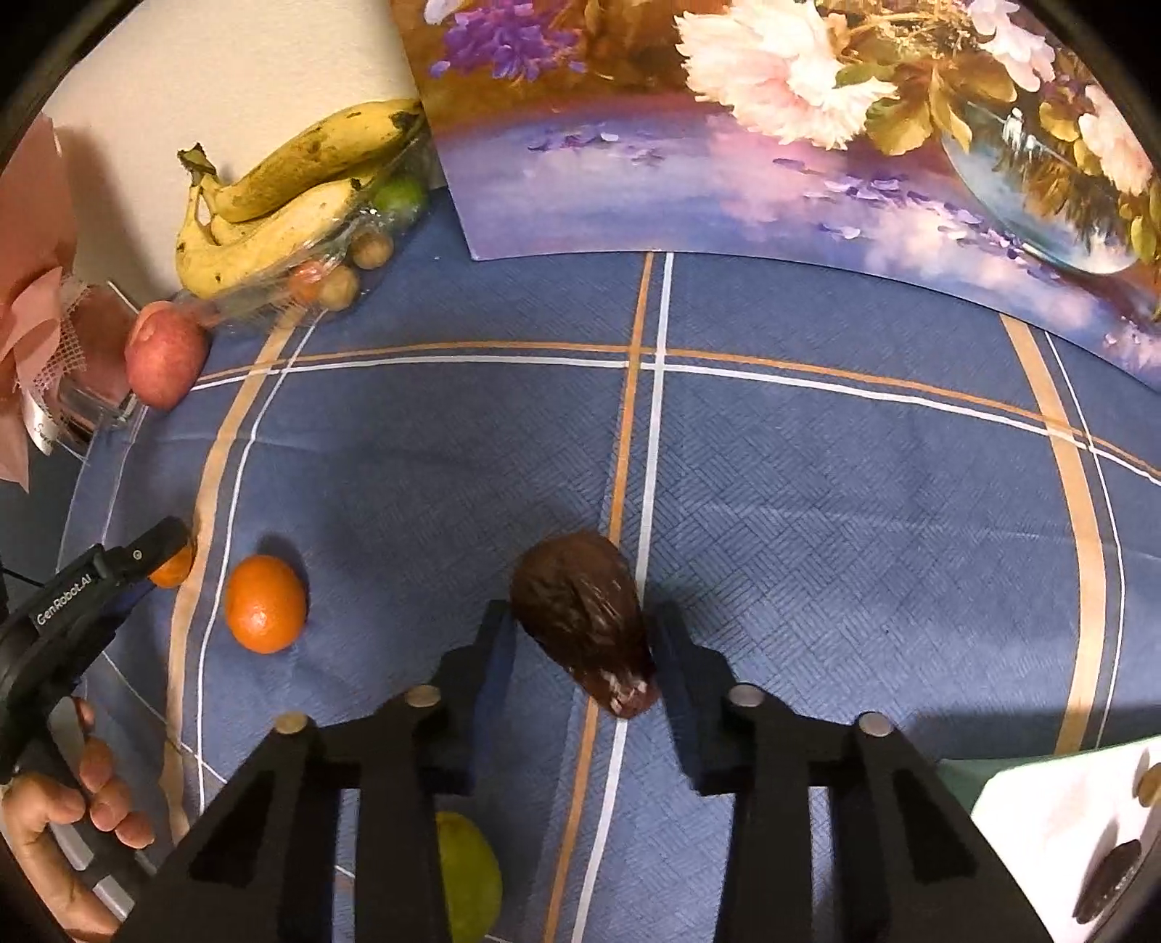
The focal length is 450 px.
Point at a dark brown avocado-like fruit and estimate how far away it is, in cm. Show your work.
Position in the image: (574, 594)
Opposite edges: (550, 657), (636, 593)
Size in the image = √((636 - 550)² + (657 - 593)²) = 107 px
Real size ≈ 2.8 cm
Depth = focal length · real size / size in the image = 450 · 2.8 / 107 = 11.8 cm
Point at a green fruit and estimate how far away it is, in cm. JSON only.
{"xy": [400, 198], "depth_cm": 20.0}
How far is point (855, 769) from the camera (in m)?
0.06
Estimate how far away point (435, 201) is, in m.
0.23
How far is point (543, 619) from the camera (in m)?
0.11
